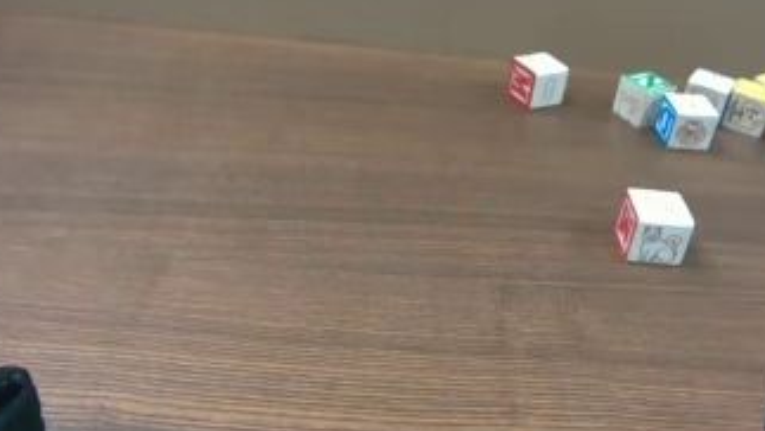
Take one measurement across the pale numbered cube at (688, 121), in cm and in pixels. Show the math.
Real size ≈ 4.0 cm
Edges: (657, 119), (716, 124)
Size in pixels = √((716 − 657)² + (124 − 119)²) = 59 px
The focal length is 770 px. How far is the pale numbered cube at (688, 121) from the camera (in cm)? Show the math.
Depth = focal length × real size / size in pixels = 770 × 4.0 / 59 = 52.2 cm
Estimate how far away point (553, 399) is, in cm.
33.2
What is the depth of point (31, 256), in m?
0.368
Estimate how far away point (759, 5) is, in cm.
63.2
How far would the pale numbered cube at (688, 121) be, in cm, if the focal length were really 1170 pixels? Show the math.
Depth = focal length × real size / size in pixels = 1170 × 4.0 / 59 = 79.3 cm
